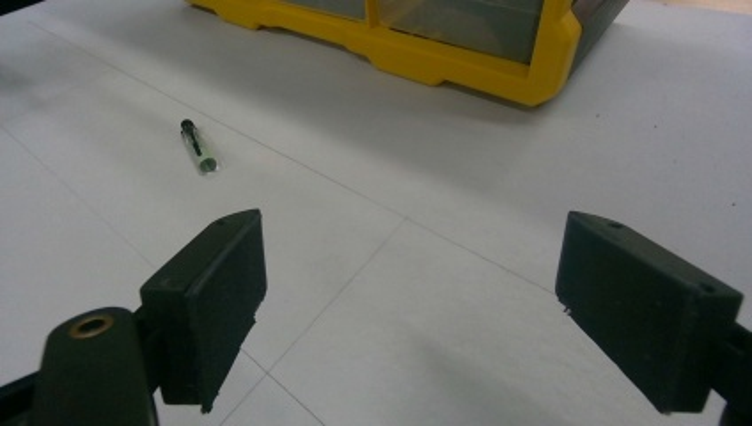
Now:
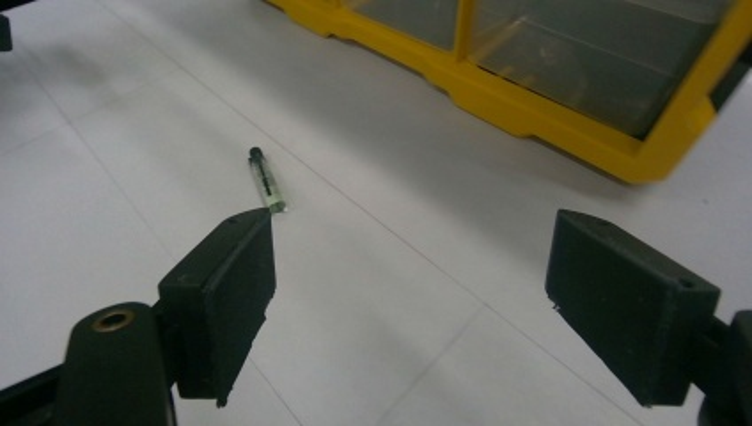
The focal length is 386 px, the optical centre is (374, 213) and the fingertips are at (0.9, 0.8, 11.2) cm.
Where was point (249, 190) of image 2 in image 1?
[183, 158]
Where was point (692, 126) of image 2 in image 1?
[563, 37]
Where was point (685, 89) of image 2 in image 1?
[546, 4]
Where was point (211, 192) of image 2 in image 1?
[145, 164]
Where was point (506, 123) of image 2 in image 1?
[421, 74]
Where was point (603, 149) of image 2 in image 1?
[502, 78]
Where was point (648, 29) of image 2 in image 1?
out of view
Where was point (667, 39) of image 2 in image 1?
out of view
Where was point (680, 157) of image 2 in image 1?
[560, 68]
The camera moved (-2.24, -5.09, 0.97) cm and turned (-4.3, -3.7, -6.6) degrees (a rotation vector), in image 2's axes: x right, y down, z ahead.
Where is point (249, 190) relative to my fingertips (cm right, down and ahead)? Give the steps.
In image 1: (183, 158)
Lens distortion: small
Corrected for the turn = (183, 158) rotated by (4.3, 3.7, 6.6) degrees = (219, 110)
Shift in y = 110 - 190 = -80 px
Pixels from centre = 110 - 213 = -103 px
Depth = (focal length × move down - pixels from centre × move ahead) / shift = (386 × (-5.09) - (-103) × 0.97) / (-80) = (-1964.74 - (-99.91)) / (-80) = -1864.83 / (-80) = 23.3 cm
Right of the camera = (x - centre x) × depth / focal length = (249 - 374) × 23.3 / 386 = -7.5 cm
Down from the camera = (y - centre y) × depth / focal length = (190 - 213) × 23.3 / 386 = -1.4 cm
From the fingertips = (right, down, depth) - fingertips = (-7.5, -1.4, 23.3) - (0.9, 0.8, 11.2) = (-8.4, -2.2, 12.1) cm
Is that point where the fingertips would close? no
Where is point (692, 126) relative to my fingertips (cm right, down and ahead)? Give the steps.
In image 1: (563, 37)
Lens distortion: small
Corrected for the turn = (563, 37) rotated by (4.3, 3.7, 6.6) degrees = (625, 20)
Shift in y = 20 - 126 = -106 px
Pixels from centre = 20 - 213 = -193 px
Depth = (focal length × move down - pixels from centre × move ahead) / shift = (386 × (-5.09) - (-193) × 0.97) / (-106) = (-1964.74 - (-187.21)) / (-106) = -1777.53 / (-106) = 16.8 cm
Right of the camera = (x - centre x) × depth / focal length = (692 - 374) × 16.8 / 386 = 13.8 cm
Down from the camera = (y - centre y) × depth / focal length = (126 - 213) × 16.8 / 386 = -3.8 cm
From the fingertips = (right, down, depth) - fingertips = (13.8, -3.8, 16.8) - (0.9, 0.8, 11.2) = (12.9, -4.6, 5.6) cm
Is that point where the fingertips would close? no
